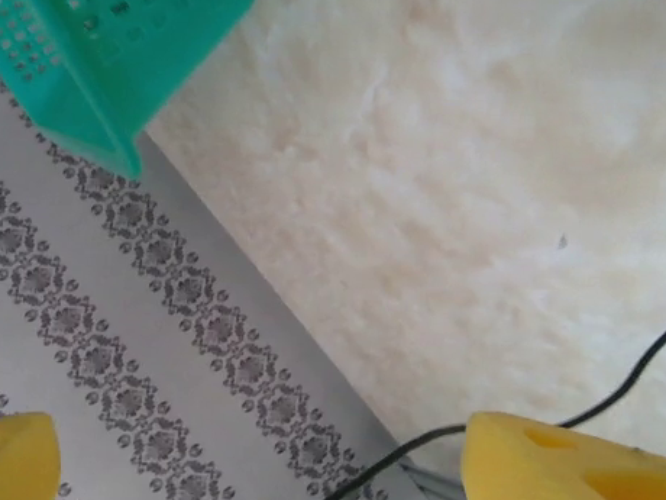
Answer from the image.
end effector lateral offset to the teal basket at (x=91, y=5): left by 6.2 cm
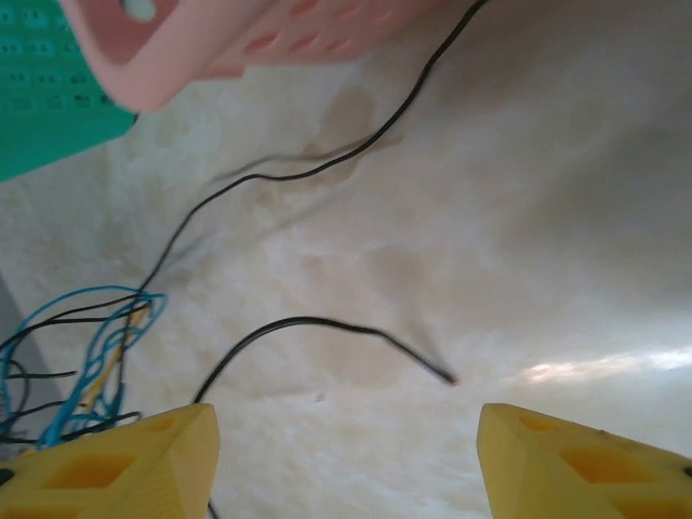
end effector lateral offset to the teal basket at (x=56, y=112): left by 12.7 cm
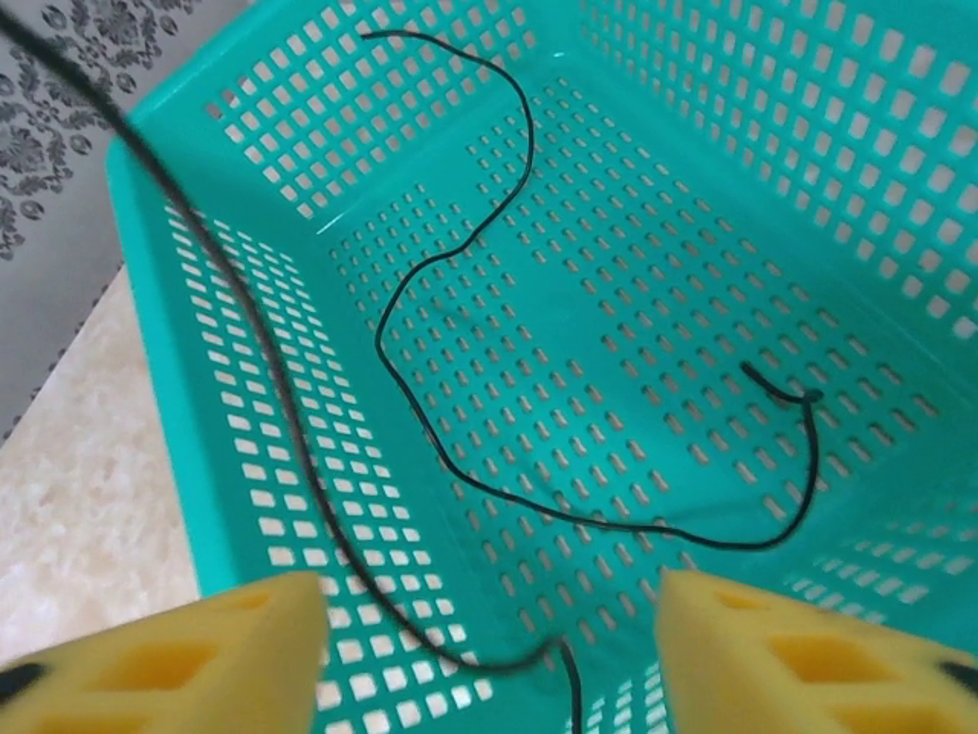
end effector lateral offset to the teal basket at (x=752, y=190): right by 11.4 cm
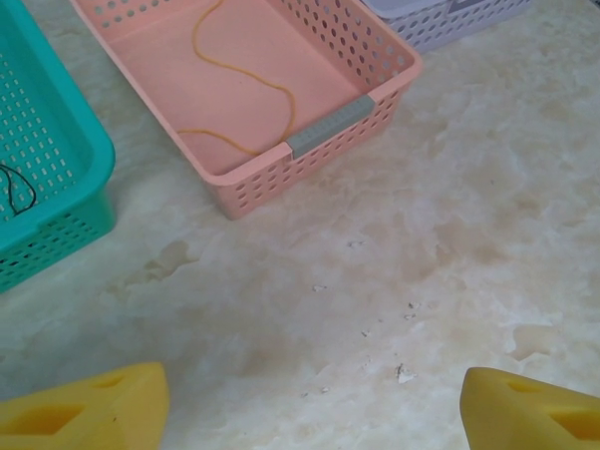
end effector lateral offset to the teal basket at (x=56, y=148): left by 24.8 cm
